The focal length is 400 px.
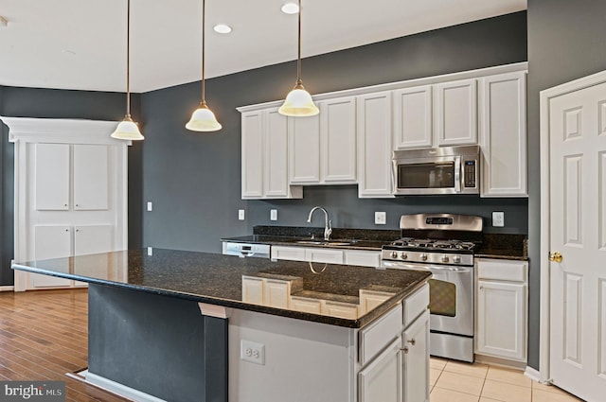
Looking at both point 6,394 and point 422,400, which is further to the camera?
point 6,394

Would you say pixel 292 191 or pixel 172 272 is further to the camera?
pixel 292 191

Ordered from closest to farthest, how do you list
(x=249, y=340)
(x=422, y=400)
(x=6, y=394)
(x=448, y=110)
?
(x=249, y=340) → (x=422, y=400) → (x=6, y=394) → (x=448, y=110)

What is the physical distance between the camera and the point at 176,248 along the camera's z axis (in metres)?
5.61

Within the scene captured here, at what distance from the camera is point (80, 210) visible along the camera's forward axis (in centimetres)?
582

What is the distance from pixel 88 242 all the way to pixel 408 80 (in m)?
4.91

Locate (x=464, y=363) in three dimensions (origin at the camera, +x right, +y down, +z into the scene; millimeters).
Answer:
(1276, 1288, 3189)

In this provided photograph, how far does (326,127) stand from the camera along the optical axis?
409cm

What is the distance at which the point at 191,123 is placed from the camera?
8.78ft

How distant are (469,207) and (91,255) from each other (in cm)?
313

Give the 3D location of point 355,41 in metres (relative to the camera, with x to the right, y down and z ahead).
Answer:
(0.53, -1.62, 4.09)

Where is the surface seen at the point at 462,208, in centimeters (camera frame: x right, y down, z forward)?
(146, 7, 369)

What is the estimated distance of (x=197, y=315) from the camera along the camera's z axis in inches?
84.4

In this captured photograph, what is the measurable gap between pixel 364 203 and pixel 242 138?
158cm

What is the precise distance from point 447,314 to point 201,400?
2029 mm

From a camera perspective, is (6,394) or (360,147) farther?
(360,147)

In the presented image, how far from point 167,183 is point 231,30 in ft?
8.81

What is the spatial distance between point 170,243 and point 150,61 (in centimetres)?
245

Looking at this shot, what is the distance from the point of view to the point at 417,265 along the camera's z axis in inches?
131

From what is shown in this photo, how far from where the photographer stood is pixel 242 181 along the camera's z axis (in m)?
4.66

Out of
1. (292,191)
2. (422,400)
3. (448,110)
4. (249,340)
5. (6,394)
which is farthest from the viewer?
(292,191)

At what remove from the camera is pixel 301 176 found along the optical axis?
4.24 meters

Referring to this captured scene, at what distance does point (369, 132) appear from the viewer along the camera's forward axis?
151 inches
